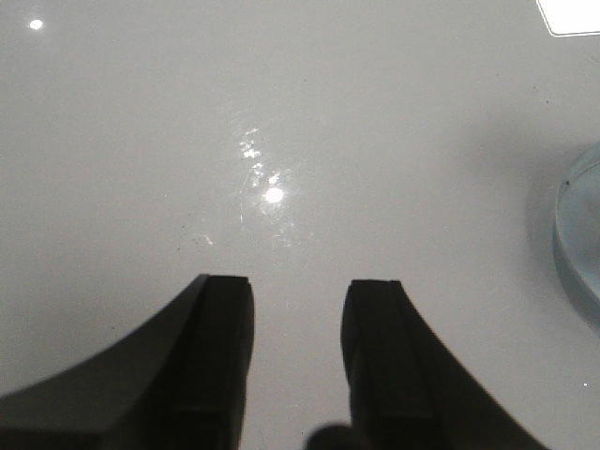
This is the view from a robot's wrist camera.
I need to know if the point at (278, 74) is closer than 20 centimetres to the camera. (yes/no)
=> no
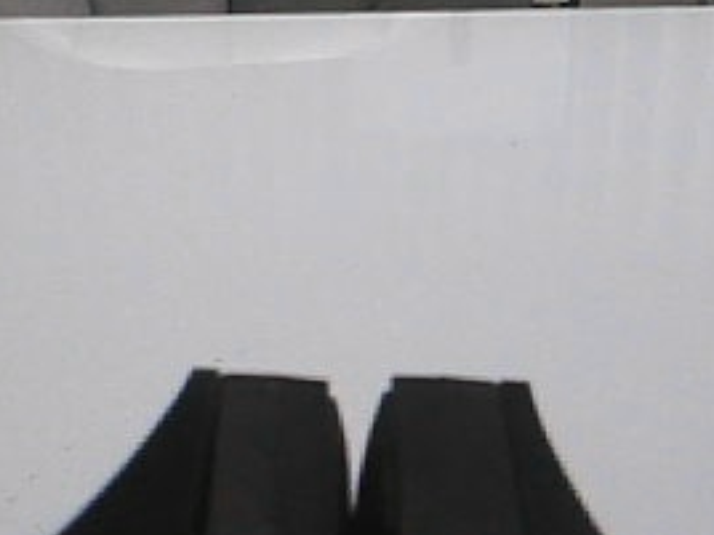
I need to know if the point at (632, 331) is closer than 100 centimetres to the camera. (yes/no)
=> yes
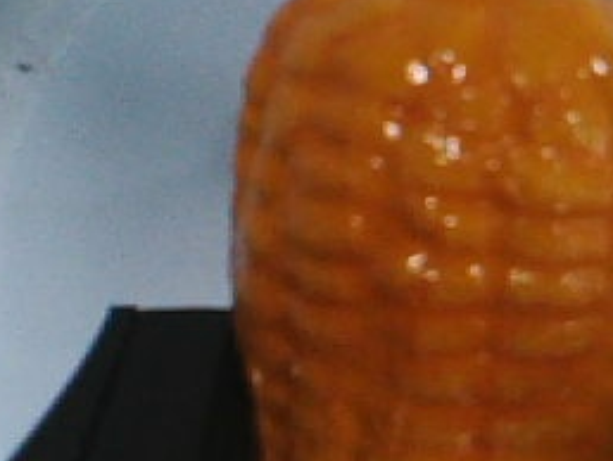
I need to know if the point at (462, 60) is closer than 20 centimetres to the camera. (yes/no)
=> yes
